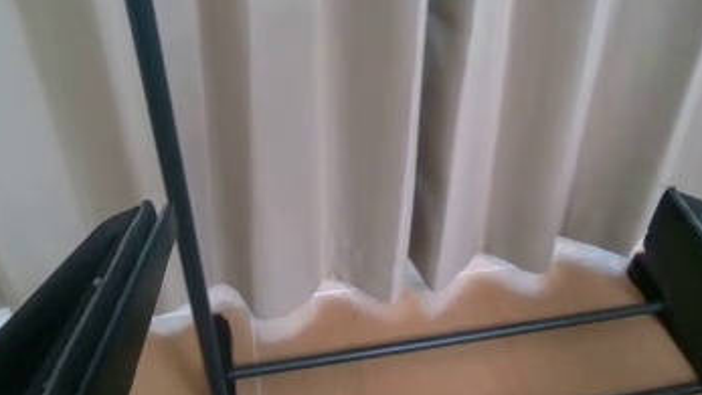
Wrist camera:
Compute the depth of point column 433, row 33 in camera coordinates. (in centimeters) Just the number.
85.8
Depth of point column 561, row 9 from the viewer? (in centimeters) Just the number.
88.7
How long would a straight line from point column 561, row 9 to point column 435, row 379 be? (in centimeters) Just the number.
57.1
